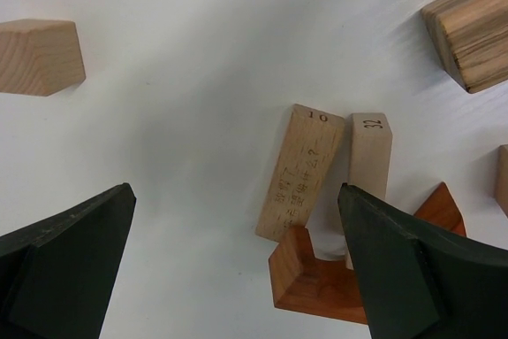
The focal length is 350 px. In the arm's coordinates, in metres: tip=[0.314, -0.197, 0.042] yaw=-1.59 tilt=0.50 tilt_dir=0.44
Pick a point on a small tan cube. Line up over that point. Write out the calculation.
Small tan cube: pixel (31, 55)
Going straight down, the gripper lands at: (253, 155)
Error right in the picture ≈ -0.090 m
Error up in the picture ≈ 0.054 m
Picture right, in the arm's axes = (cos(yaw), sin(yaw)) = (cos(-1.59), sin(-1.59)) = (-0.019, -1.000)
Picture up, in the arm's axes = (-sin(yaw), cos(yaw)) = (1.000, -0.019)
Move = error right × picture right + error up × picture up = -0.090 × (-0.019, -1.000) + 0.054 × (1.000, -0.019) = (0.056, 0.089) m
New position = tip + move = (0.314, -0.197) + (0.056, 0.089) = (0.370, -0.108) m
Length of the move = √(0.056² + 0.089²) = 0.105 m
Already lined up (within 0.02 m)? 0.105 ≥ 0.02, so no
